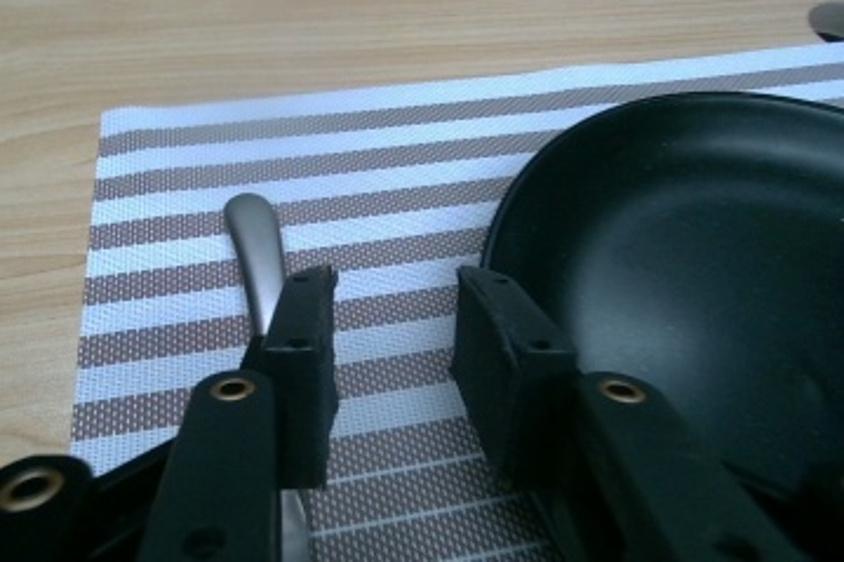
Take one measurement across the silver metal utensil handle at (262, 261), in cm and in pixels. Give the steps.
Actual span ≈ 1.6 cm
Opposite edges: (238, 267), (284, 256)
Span in the image = √((284 − 238)² + (267 − 256)²) = 47 px
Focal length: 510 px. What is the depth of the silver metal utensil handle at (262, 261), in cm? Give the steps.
Distance from the camera = focal length × actual span / span in the image = 510 × 1.6 / 47 = 17.4 cm
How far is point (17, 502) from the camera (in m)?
0.06
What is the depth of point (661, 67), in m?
0.24
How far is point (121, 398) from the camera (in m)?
0.15
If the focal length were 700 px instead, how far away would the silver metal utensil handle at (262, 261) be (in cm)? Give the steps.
Distance from the camera = focal length × actual span / span in the image = 700 × 1.6 / 47 = 23.8 cm
